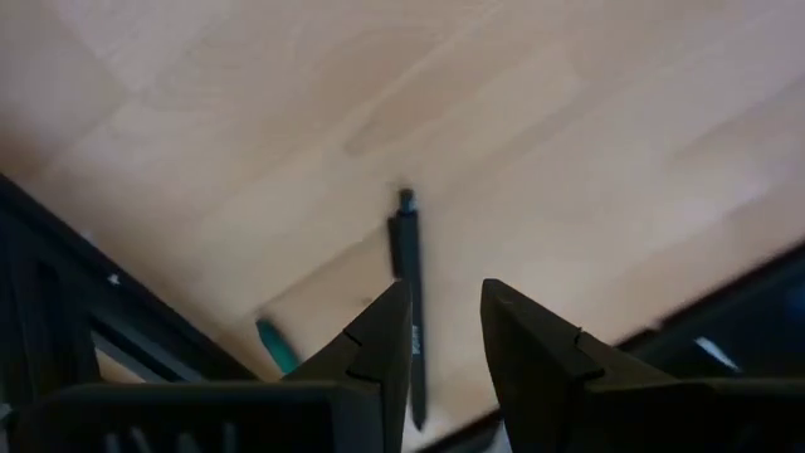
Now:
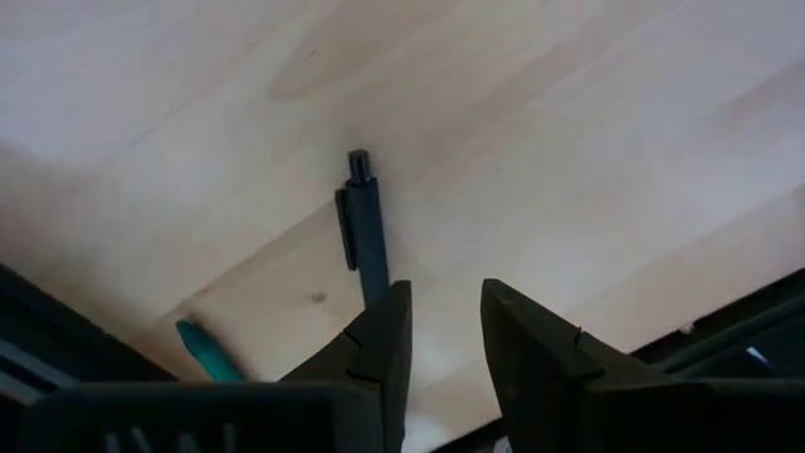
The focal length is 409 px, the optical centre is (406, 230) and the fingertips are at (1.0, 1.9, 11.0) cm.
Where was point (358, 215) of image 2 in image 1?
[403, 236]
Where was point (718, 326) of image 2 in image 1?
[677, 322]
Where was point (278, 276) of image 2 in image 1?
[337, 284]
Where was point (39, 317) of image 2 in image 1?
[159, 318]
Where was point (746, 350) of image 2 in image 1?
[701, 342]
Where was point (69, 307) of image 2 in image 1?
[175, 311]
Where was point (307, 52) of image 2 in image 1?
[375, 122]
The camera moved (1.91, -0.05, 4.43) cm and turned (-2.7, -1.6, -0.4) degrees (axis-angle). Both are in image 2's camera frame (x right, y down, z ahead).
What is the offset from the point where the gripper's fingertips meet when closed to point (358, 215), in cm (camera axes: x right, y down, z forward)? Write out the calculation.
Match in image 1: (403, 236)
Lens distortion: small
Without the rotation = (403, 236) rotated by (2.7, 1.6, 0.4) degrees = (414, 217)
Shift in x = 414 - 358 = 56 px
Pixels from centre = 414 - 406 = 8 px
Depth = (focal length * move right - pixels from centre * move ahead) / shift = (409 * 1.91 - 8 * 4.43) / 56 = (781.19 - 35.44) / 56 = 745.75 / 56 = 13.3 cm
Right of the camera = (x - centre x) * depth / focal length = (358 - 406) * 13.3 / 409 = -1.6 cm
Down from the camera = (y - centre y) * depth / focal length = (215 - 230) * 13.3 / 409 = -0.5 cm
From the fingertips = (right, down, depth) - fingertips = (-1.6, -0.5, 13.3) - (1.0, 1.9, 11.0) = (-2.6, -2.4, 2.3) cm
Is that point where the fingertips would close? no
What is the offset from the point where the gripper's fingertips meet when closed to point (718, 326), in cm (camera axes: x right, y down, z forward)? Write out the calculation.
Match in image 1: (677, 322)
Lens distortion: small
Without the rotation = (677, 322) rotated by (2.7, 1.6, 0.4) degrees = (690, 305)
Shift in x = 690 - 718 = -28 px
Pixels from centre = 690 - 406 = 284 px
Depth = (focal length * move right - pixels from centre * move ahead) / shift = (409 * 1.91 - 284 * 4.43) / (-28) = (781.19 - 1258.12) / (-28) = -476.93 / (-28) = 17.0 cm
Right of the camera ~ 13.2 cm
Down from the camera ~ 4.1 cm
From the fingertips = (right, down, depth) - fingertips = (13.2, 4.1, 17.0) - (1.0, 1.9, 11.0) = (12.2, 2.2, 6.0) cm
Is that point where the fingertips would close? no
